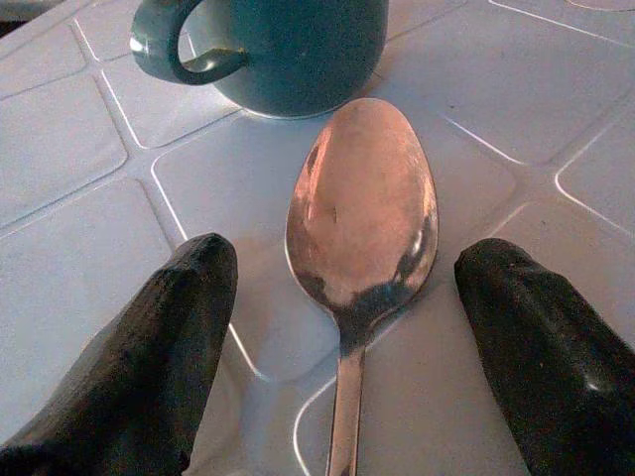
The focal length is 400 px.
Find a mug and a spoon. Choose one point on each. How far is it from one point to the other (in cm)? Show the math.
Mug: at (288, 59), depth ≈ 13.4 cm
Spoon: at (362, 222), depth ≈ 11.0 cm
Offset across the image ≈ 6.0 cm
Depth offset = 13.4 − 11.0 = 2.4 cm
Straight-line distance = √(offset across the image² + depth offset²) = √(6.0² + 2.4²) = 6.5 cm
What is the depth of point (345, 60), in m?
0.14
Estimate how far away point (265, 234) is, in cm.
12.4
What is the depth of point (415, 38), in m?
0.19
